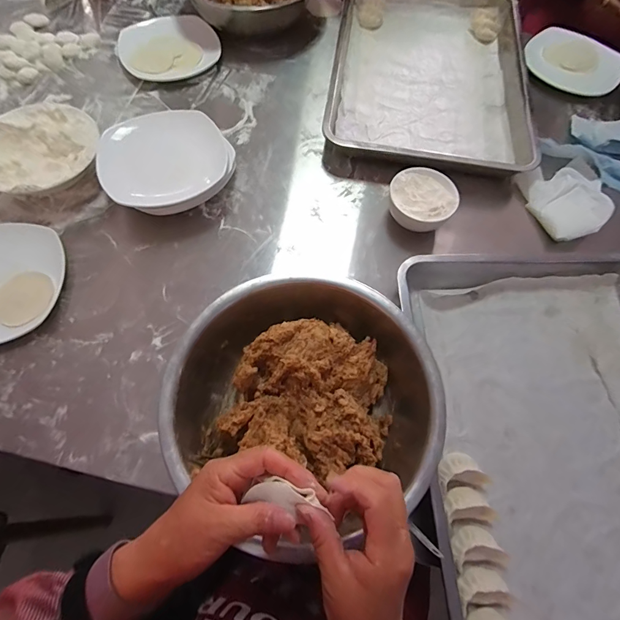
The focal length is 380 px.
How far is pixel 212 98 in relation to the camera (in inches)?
26.60

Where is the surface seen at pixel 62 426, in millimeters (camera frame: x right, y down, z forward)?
(-285, 133, 440)

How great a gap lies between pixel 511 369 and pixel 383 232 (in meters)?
0.26

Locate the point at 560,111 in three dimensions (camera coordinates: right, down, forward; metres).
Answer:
(0.439, -0.348, 0.670)

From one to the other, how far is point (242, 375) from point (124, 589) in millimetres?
200

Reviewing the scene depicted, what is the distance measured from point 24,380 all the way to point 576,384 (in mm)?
672

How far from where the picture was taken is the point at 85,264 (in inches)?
20.99

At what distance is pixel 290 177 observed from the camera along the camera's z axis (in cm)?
60.6

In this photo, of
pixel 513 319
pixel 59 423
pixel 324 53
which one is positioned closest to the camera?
pixel 59 423

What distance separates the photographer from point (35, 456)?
426mm

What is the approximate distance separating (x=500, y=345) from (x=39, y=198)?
68.8 centimetres

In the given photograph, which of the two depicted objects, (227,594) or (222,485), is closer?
(222,485)

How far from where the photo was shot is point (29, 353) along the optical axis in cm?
47.2

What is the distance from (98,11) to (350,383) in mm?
879

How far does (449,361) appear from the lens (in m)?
0.48

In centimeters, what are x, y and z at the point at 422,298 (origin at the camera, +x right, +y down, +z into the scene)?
(15.5, -1.6, 52.7)

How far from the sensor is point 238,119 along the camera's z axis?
0.65 metres

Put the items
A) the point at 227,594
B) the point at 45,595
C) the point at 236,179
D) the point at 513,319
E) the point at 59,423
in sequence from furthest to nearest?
1. the point at 236,179
2. the point at 513,319
3. the point at 59,423
4. the point at 227,594
5. the point at 45,595

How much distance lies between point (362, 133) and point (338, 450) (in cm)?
51.4

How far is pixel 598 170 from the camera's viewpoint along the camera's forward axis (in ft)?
1.98

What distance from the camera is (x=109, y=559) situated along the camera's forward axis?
0.27 metres

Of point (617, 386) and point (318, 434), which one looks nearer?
point (318, 434)
